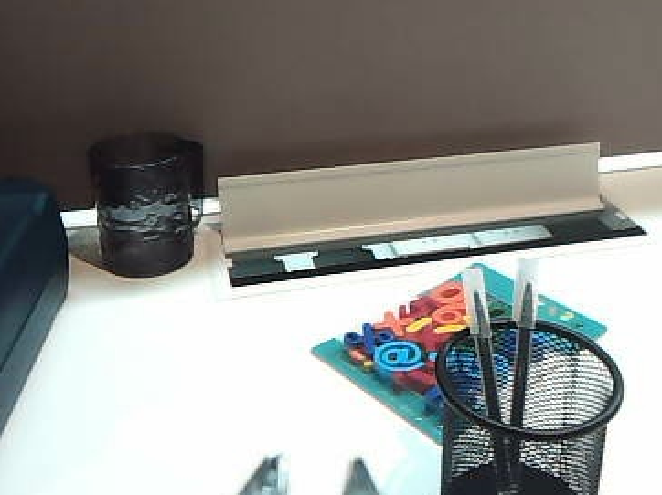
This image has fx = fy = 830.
From the camera's view, to reach the black mug, which way must the pen container @ [523, 452] travel horizontally?
A) right B) left
B

In the robot's view, is the black mug wider than 3.9 centimeters?
A) Yes B) No
A

In image coordinates, must the pen container @ [523, 452] move up or down to reach the black mug?
A) down B) up
B

